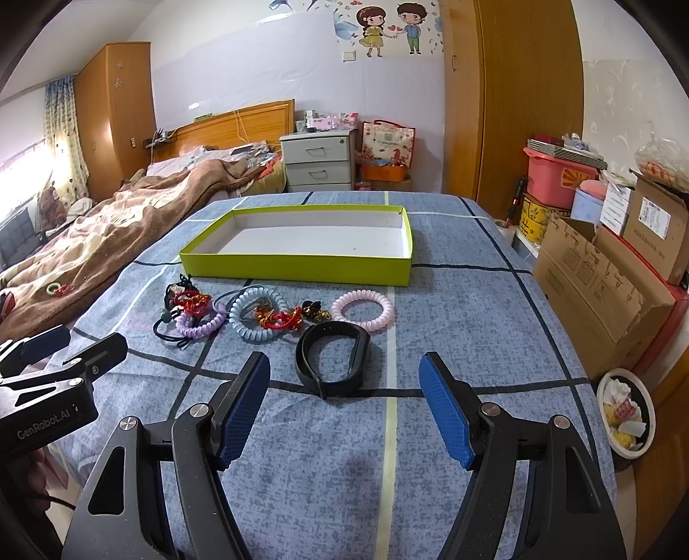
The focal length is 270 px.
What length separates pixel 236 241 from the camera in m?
0.373

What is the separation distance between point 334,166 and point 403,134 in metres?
0.546

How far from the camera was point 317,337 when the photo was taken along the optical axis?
21.4cm

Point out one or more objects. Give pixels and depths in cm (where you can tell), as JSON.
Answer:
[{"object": "black wristband", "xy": [331, 359], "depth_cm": 19.8}, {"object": "desk", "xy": [495, 310], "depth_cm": 22.7}, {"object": "pink coil bracelet", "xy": [363, 310]}, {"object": "pale blue coil bracelet", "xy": [256, 316]}, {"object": "purple coil bracelet", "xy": [200, 325]}, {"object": "lime-green tray", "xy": [301, 265], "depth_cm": 26.6}]

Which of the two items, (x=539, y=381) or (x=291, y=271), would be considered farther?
(x=291, y=271)

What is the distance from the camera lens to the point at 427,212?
0.428 metres

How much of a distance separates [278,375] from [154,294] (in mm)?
223

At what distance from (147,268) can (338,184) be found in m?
1.297

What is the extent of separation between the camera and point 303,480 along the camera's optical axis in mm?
122

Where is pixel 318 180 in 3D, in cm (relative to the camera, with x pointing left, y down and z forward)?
(13.9, -63.1, 144.8)

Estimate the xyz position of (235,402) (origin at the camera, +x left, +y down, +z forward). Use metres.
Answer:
(0.036, 0.038, 0.078)

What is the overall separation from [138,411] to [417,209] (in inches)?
18.73

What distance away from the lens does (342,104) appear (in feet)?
5.032

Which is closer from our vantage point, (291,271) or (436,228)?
(291,271)

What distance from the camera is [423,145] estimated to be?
63.77 inches

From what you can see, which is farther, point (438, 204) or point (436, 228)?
point (438, 204)

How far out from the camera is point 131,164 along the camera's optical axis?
1.577 m

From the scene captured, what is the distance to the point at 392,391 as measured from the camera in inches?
6.72
